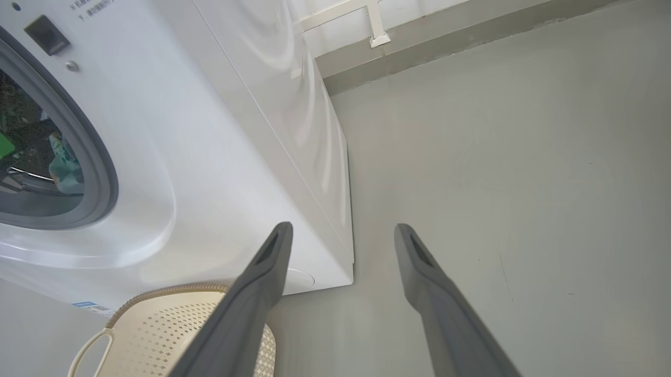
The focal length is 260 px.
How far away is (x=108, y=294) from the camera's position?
0.438 meters

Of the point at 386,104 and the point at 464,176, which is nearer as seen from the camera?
the point at 464,176

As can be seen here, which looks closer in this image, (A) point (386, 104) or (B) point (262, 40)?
(B) point (262, 40)

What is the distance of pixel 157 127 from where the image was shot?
0.201m

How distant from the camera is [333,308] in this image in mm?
413

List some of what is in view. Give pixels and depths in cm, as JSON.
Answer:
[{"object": "blue label sticker", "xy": [83, 305], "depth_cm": 48.5}]

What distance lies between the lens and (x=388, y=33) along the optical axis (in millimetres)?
901

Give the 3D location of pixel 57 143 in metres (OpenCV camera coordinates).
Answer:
(-0.348, -0.055, 0.304)

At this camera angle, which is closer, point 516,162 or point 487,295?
point 487,295

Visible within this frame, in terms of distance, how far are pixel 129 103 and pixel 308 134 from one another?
8.35 inches

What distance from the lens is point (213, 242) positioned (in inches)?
12.52

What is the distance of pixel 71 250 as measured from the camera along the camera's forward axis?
0.359 meters

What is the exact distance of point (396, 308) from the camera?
0.375 metres

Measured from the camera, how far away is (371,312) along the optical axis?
1.261 ft

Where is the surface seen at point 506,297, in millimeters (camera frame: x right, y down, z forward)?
(228, 146, 332)

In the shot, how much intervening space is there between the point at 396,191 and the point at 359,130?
0.265 meters

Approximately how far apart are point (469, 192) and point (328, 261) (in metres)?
0.293

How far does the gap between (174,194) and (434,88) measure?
0.712 meters
